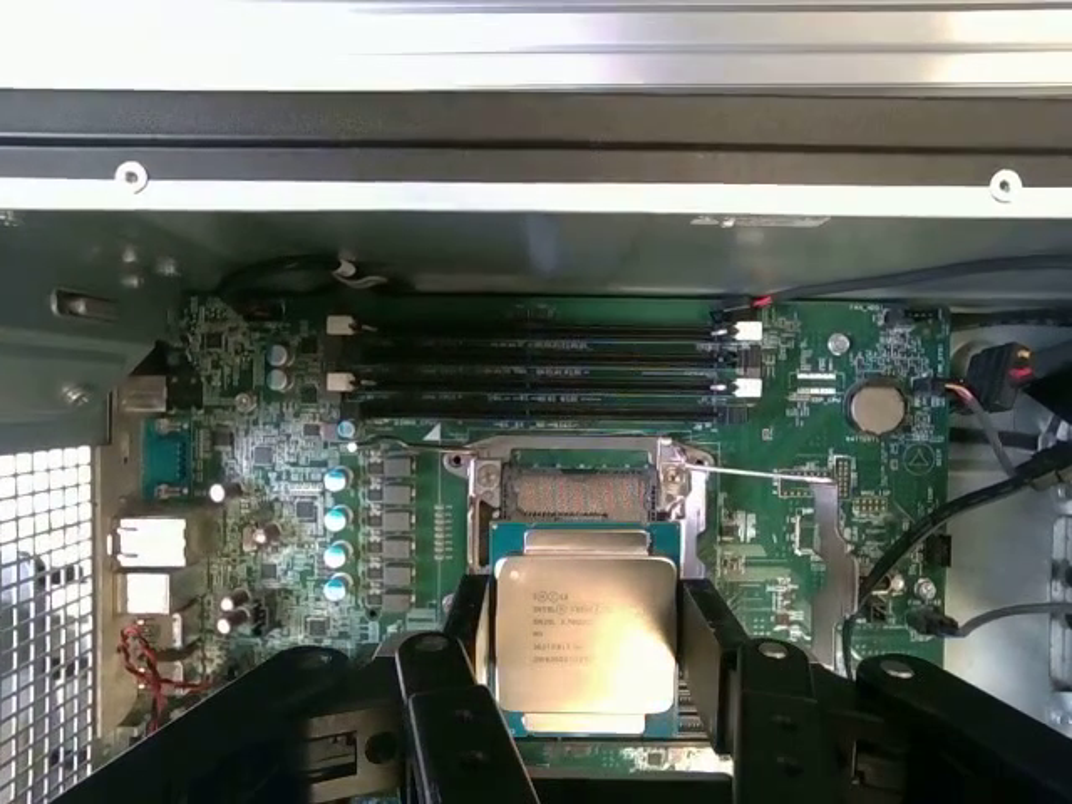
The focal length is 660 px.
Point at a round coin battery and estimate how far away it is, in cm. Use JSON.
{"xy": [876, 406], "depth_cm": 25.1}
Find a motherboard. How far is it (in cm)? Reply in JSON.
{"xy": [804, 555], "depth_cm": 25.7}
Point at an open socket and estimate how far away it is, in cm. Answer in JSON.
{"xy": [578, 493], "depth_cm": 25.2}
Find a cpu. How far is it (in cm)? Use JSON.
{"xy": [585, 644], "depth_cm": 13.7}
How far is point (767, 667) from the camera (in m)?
0.098
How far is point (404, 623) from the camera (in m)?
0.257
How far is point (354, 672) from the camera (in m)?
0.103
